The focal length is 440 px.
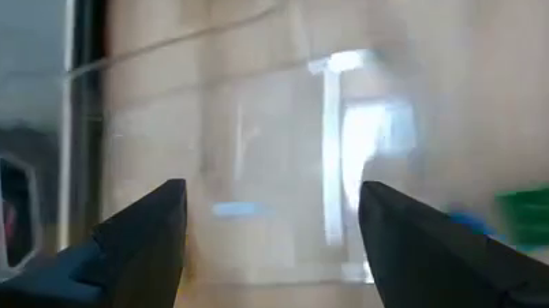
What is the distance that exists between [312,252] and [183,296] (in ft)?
0.344

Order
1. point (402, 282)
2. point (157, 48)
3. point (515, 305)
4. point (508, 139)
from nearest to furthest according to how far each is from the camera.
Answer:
point (515, 305)
point (402, 282)
point (508, 139)
point (157, 48)

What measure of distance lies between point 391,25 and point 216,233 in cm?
18.2

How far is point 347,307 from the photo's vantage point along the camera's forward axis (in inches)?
11.23

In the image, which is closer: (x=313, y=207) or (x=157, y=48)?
(x=313, y=207)

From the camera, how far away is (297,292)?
0.296 m

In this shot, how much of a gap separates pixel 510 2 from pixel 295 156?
15.2cm

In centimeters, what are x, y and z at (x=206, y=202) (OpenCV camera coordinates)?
(-4.9, 3.5, 31.9)

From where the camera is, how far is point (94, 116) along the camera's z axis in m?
0.351

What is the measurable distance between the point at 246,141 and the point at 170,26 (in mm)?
109

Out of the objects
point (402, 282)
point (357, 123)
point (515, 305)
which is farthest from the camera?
point (357, 123)

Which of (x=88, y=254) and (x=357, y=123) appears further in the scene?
(x=357, y=123)

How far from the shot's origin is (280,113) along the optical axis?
299 millimetres

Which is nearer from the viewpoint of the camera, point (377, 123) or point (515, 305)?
point (515, 305)

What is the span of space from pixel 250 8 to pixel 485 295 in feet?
0.900

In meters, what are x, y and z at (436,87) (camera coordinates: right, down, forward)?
(0.094, -0.039, 0.266)

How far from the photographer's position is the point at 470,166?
0.260 metres

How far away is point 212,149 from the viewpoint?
0.317 meters

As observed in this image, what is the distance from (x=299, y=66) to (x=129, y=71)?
5.58 inches

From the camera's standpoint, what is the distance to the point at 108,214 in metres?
0.350

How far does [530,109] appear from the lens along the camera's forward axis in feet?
0.820

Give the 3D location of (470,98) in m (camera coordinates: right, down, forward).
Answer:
(0.111, -0.032, 0.260)

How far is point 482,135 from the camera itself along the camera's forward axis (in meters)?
0.258
